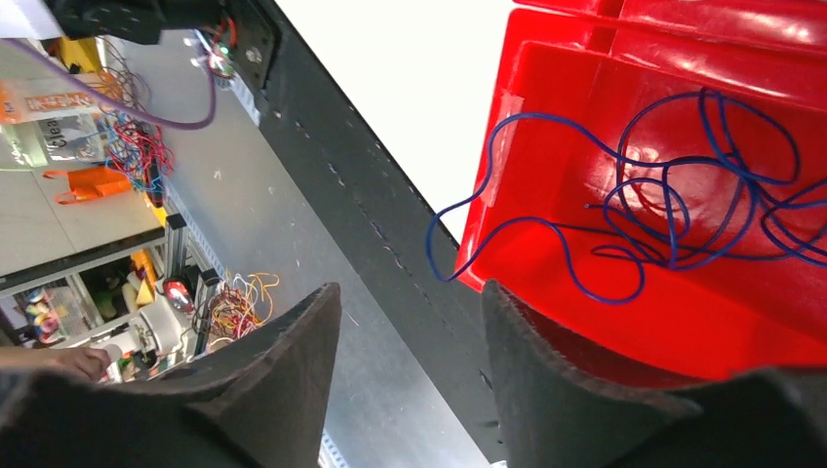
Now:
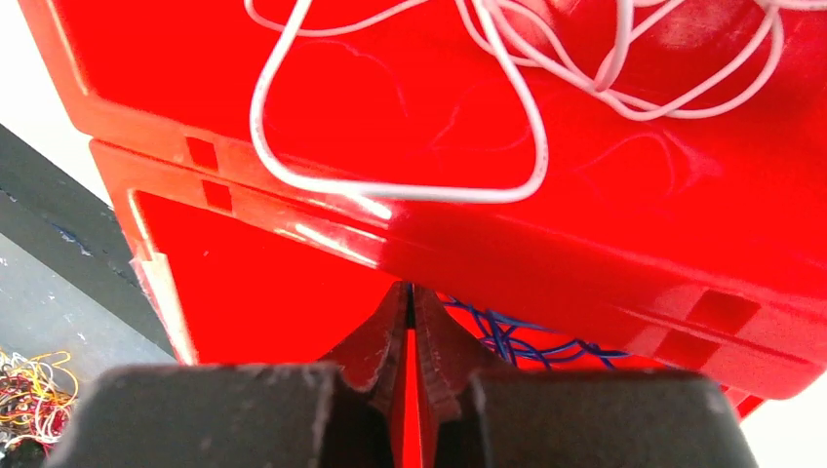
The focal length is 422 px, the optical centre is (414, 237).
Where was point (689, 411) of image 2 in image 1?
on the gripper
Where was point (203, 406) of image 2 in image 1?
on the gripper
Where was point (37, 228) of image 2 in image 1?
[311, 161]
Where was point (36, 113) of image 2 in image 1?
[359, 64]
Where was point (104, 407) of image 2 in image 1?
on the gripper
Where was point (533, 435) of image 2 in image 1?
on the gripper
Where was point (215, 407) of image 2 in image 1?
on the gripper
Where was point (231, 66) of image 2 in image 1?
out of view
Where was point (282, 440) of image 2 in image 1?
on the gripper
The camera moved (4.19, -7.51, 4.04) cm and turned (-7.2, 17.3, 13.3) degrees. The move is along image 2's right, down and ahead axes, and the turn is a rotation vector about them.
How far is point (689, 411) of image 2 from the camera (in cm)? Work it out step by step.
Same point in image 1: it moves with the camera, so can't triangulate
Depth by eye ≈ 3.1 cm
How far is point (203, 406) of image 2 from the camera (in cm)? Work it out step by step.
Same point in image 1: it moves with the camera, so can't triangulate
Depth by eye ≈ 3.1 cm
